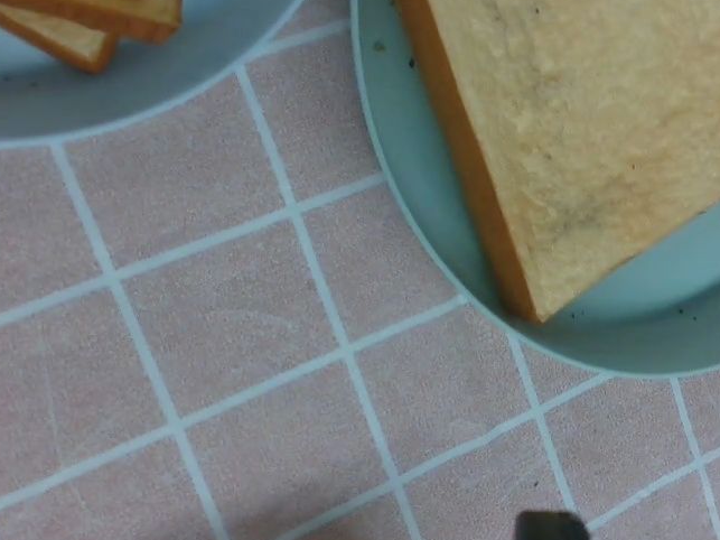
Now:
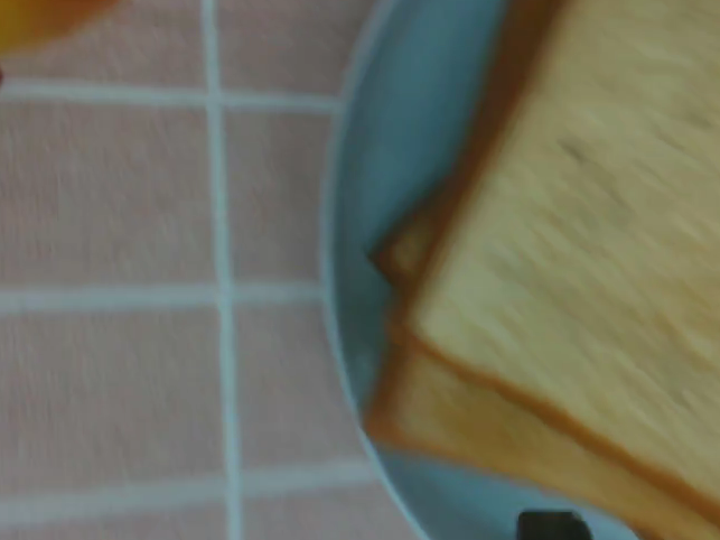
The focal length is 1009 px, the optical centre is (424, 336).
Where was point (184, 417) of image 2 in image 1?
out of view
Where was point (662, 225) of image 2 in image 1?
out of view
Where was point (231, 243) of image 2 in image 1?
out of view
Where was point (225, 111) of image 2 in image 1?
out of view
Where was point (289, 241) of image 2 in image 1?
out of view
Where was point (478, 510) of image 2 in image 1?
out of view
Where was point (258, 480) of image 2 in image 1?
out of view
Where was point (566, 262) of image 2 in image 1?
out of view
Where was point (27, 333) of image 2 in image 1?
out of view
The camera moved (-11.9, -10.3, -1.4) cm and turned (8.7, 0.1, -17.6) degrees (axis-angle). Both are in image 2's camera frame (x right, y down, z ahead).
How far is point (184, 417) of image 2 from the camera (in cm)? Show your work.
Match in image 1: out of view, so can't triangulate
Depth ≈ 21.4 cm
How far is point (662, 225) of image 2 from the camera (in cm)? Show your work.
Match in image 1: out of view, so can't triangulate
Depth ≈ 19.3 cm
